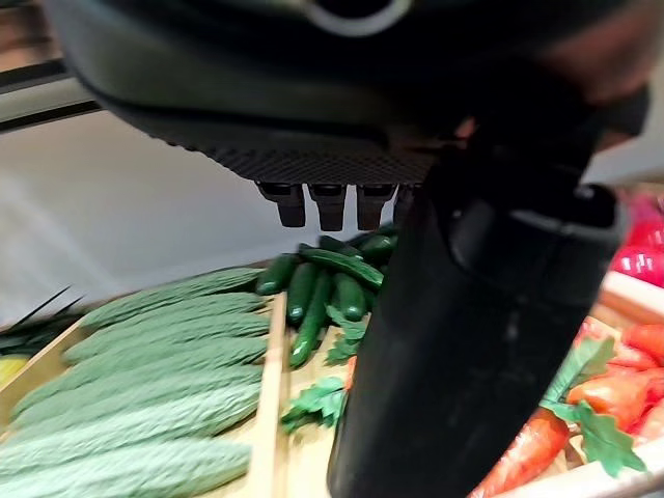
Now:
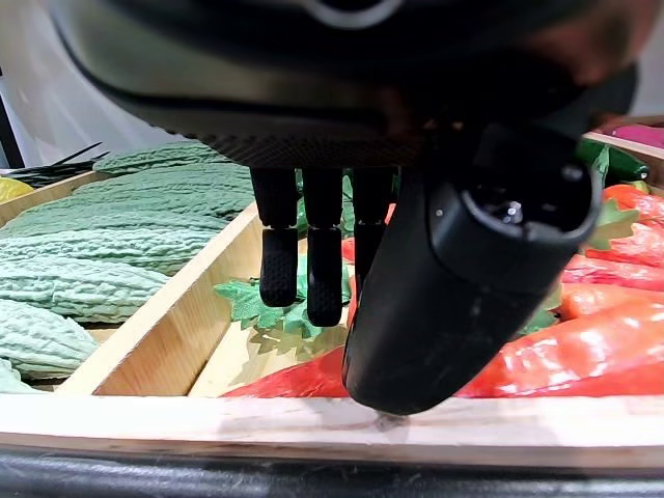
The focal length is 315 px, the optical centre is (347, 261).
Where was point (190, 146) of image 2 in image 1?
[175, 286]
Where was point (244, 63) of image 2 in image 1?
on the gripper
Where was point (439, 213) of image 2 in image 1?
on the gripper
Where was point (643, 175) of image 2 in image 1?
hidden
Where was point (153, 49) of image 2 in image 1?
on the gripper
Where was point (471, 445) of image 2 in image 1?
out of view
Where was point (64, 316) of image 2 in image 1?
out of view
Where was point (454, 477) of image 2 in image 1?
out of view
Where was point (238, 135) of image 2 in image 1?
on the gripper
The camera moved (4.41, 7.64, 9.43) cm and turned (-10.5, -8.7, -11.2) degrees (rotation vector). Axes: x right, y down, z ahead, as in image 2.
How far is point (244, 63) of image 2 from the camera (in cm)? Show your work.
In image 1: it moves with the camera, so can't triangulate
Depth by eye ≈ 4.2 cm
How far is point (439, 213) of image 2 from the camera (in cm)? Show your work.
In image 1: it moves with the camera, so can't triangulate
Depth by eye ≈ 4.6 cm
